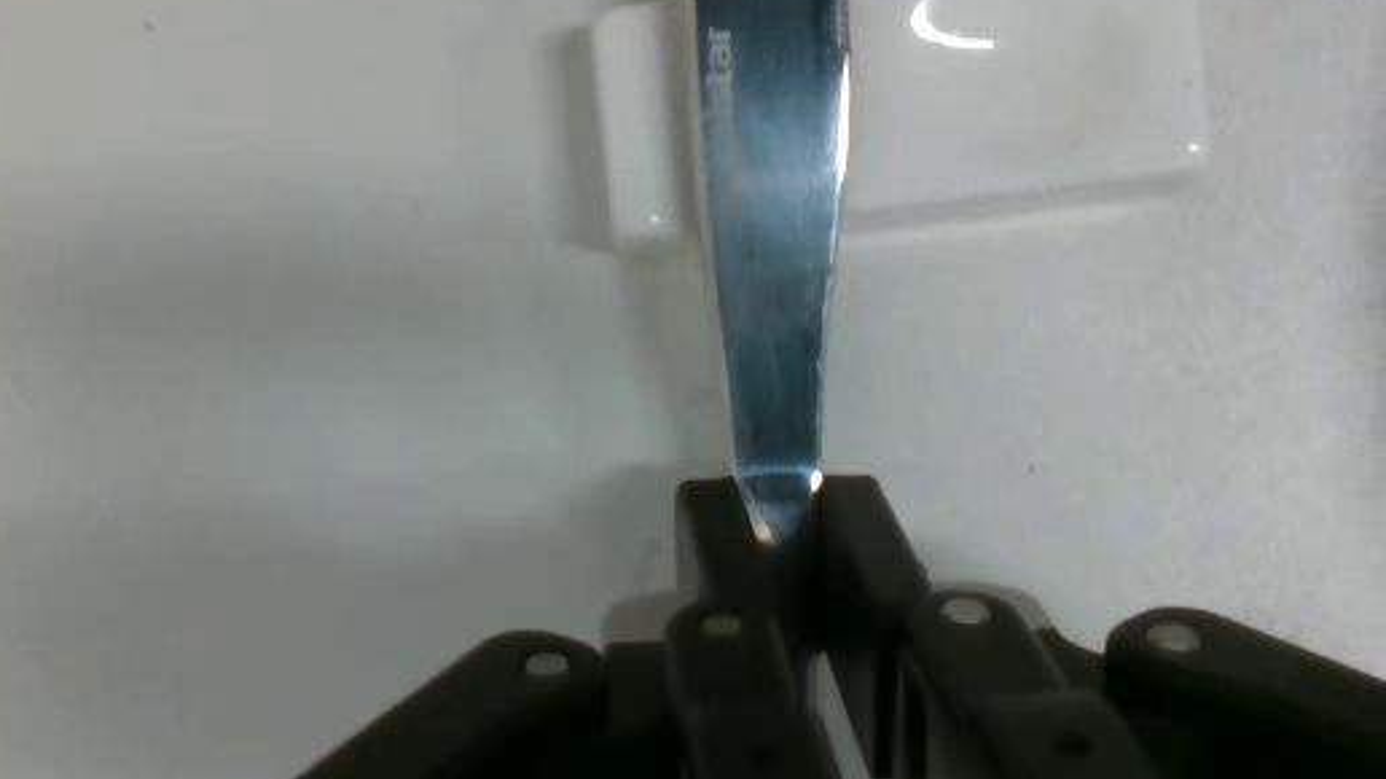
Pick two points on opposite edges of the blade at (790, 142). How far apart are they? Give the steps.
True size ≈ 1.6 cm
Opposite edges: (702, 144), (844, 141)
Size in the image = sqrt((844 - 702)^2 + (144 - 141)^2) = 142 px
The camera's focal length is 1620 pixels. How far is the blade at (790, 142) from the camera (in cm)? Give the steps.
Distance from the camera = focal length * true size / size in the image = 1620 * 1.6 / 142 = 18.3 cm
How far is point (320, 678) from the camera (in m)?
0.233
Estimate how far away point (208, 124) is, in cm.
23.7
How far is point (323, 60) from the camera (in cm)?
23.4
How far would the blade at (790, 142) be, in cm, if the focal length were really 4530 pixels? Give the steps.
Distance from the camera = focal length * true size / size in the image = 4530 * 1.6 / 142 = 51.0 cm
